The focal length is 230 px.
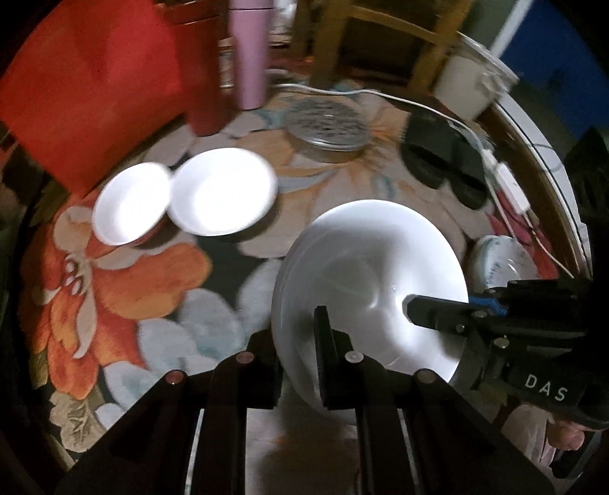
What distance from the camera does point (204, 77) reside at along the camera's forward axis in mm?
223

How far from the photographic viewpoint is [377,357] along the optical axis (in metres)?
0.124

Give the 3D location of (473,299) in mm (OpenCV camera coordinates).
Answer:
(99, 26, 109)

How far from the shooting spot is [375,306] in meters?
0.135

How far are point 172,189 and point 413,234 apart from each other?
0.230 meters

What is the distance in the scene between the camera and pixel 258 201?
24.0 cm

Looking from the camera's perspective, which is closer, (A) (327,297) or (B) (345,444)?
(A) (327,297)

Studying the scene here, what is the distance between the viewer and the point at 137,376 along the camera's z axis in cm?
18.3

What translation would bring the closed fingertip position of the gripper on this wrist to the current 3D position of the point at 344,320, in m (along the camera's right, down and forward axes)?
(0.024, 0.004, 0.001)

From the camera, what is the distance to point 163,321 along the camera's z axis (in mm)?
213

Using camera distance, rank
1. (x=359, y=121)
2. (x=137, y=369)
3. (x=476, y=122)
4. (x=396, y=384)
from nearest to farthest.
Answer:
(x=396, y=384)
(x=137, y=369)
(x=359, y=121)
(x=476, y=122)

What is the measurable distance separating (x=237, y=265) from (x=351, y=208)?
0.566 ft

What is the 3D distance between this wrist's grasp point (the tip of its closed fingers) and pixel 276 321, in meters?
0.047

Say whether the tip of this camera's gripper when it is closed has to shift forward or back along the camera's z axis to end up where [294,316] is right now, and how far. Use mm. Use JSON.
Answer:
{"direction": "back", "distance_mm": 24}

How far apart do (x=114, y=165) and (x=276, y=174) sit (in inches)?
10.56

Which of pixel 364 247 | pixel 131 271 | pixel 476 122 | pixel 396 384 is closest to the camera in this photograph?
pixel 396 384

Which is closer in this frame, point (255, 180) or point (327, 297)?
point (327, 297)

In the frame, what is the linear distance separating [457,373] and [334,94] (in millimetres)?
544

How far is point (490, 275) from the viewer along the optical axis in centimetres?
26.9

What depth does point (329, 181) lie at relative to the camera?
312 millimetres

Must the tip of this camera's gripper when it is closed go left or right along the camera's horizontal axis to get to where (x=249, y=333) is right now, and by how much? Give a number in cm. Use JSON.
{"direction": "left", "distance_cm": 5.5}

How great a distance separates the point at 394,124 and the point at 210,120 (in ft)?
1.138

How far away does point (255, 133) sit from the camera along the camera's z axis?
0.330 meters

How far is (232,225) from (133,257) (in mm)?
134

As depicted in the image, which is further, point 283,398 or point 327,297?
point 283,398

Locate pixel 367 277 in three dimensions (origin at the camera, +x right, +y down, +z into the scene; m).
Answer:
(0.038, 0.014, 0.135)

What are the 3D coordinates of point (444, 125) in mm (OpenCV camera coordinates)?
(342, -312, 431)
